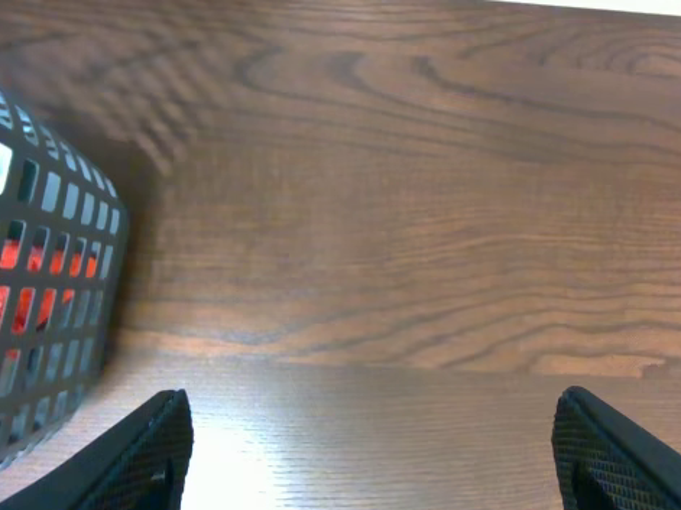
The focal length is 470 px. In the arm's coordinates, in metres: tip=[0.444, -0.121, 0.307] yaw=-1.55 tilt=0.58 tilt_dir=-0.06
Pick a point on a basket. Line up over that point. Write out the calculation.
Basket: at (23, 217)
Where the gripper would land: (359, 353)
Gap right in the image ≈ -0.195 m
Gap up in the image ≈ 0.083 m
Image right, in the arm's axes = (cos(yaw), sin(yaw)) = (cos(-1.55), sin(-1.55)) = (0.021, -1.000)
Image up, in the arm's axes = (-sin(yaw), cos(yaw)) = (1.000, 0.021)
Move = gap right × image right + gap up × image up = -0.195 × (0.021, -1.000) + 0.083 × (1.000, 0.021) = (0.079, 0.197) m
New position = tip + move = (0.444, -0.121) + (0.079, 0.197) = (0.523, 0.076) m
Distance to move = √(0.079² + 0.197²) = 0.212 m
Lined up already (within 0.02 m)? 0.212 ≥ 0.02, so no
